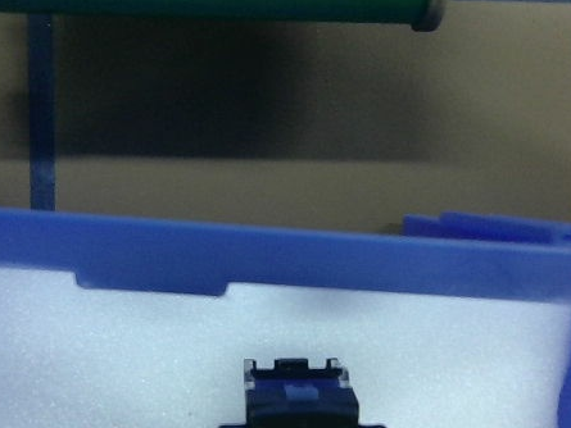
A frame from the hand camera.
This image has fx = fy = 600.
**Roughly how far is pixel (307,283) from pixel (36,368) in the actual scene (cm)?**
16.9 cm.

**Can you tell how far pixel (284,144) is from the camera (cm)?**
25.5 cm.

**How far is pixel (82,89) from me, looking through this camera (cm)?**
24.6 cm.

